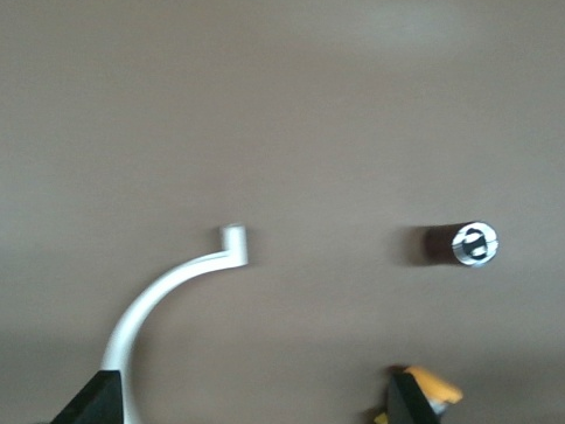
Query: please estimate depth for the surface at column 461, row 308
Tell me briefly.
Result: Close to 33.5 cm.
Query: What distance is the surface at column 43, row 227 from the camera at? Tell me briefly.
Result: 28.8 cm from the camera.
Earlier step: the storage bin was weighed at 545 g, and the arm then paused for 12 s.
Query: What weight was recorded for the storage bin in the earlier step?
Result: 545 g
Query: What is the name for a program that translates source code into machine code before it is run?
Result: A compiler
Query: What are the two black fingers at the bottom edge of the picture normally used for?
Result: They are normally used for gripping and holding objects.
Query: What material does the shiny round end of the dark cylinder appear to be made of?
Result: It appears to be made of polished metal.
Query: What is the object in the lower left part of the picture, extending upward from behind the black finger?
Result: A white, curved, hook-like piece
